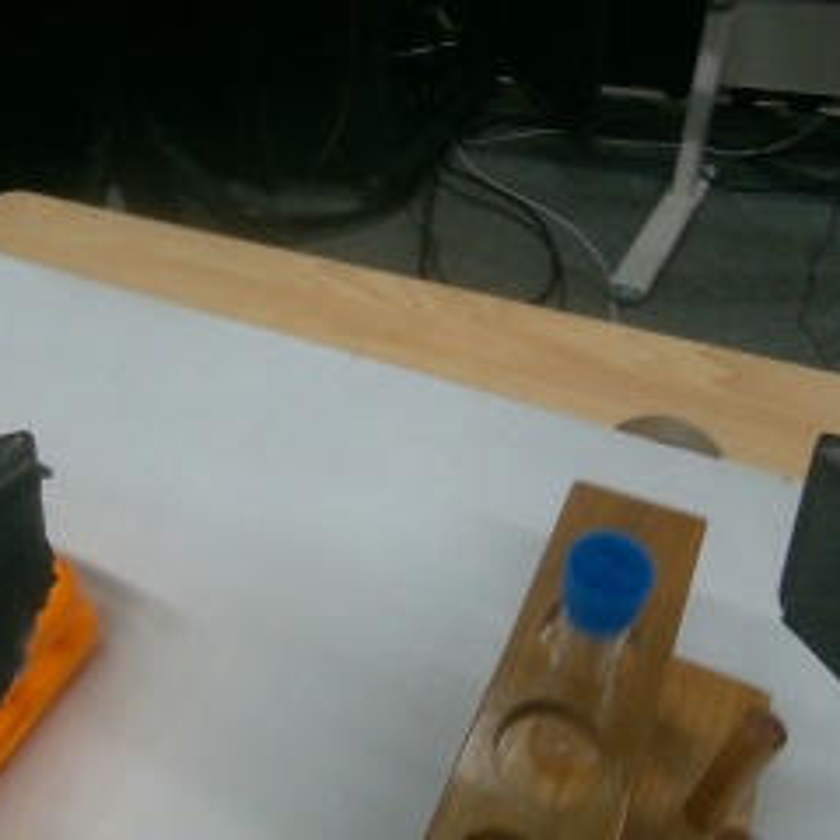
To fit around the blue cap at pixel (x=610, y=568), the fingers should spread 1.6 cm.
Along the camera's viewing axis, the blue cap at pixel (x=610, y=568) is 14.4 cm out.
